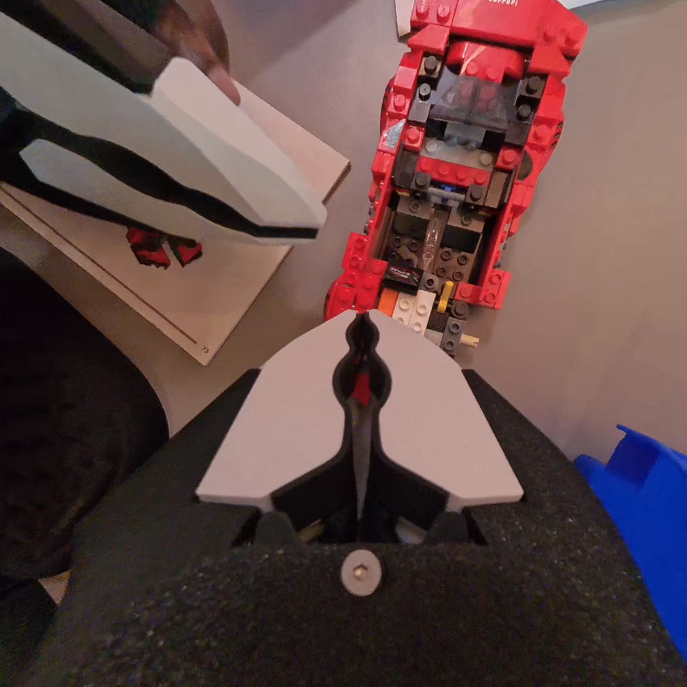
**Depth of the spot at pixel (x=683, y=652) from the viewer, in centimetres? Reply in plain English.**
The camera sees the spot at pixel (x=683, y=652) at a depth of 7.0 cm.

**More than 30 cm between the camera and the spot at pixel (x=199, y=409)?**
No.

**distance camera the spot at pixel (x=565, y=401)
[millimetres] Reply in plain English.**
In camera coordinates, the spot at pixel (x=565, y=401) has a depth of 153 mm.

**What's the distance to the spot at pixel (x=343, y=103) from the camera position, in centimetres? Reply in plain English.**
Seen from the camera, the spot at pixel (x=343, y=103) lies at a depth of 16.7 cm.

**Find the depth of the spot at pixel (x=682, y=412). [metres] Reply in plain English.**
The depth of the spot at pixel (x=682, y=412) is 0.144 m.

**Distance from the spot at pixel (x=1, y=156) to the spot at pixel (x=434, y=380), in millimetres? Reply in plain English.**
The straight-line distance between the spot at pixel (x=434, y=380) and the spot at pixel (x=1, y=156) is 151 mm.

